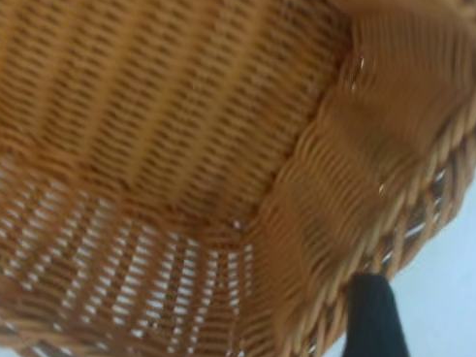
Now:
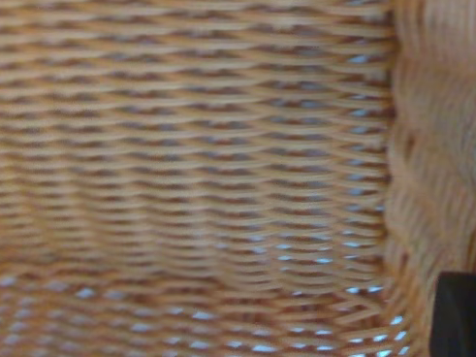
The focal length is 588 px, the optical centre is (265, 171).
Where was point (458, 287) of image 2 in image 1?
on the gripper
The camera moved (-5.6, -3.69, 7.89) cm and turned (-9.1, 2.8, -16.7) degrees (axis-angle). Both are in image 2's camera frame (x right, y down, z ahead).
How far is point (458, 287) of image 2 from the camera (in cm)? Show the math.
In image 1: it moves with the camera, so can't triangulate
Depth: about 11.7 cm
